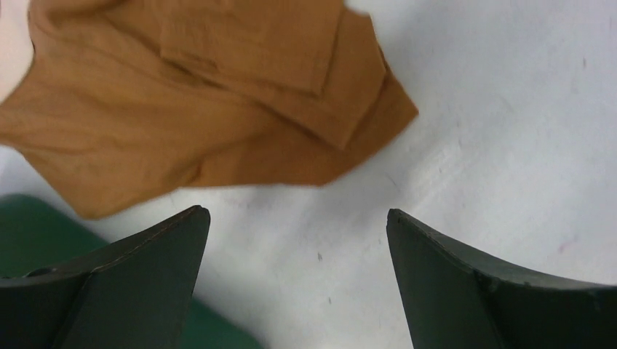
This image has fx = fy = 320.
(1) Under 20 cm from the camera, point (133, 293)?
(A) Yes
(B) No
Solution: (A) Yes
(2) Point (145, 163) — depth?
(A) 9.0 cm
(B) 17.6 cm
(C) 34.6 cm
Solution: (B) 17.6 cm
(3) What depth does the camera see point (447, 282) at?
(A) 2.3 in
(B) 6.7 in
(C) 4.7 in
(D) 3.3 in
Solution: (D) 3.3 in
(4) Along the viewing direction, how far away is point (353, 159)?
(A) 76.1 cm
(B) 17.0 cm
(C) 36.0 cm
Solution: (B) 17.0 cm
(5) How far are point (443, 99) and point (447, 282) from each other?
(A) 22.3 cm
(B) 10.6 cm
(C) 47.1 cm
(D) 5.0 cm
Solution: (B) 10.6 cm
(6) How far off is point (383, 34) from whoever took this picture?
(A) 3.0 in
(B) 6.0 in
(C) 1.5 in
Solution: (B) 6.0 in
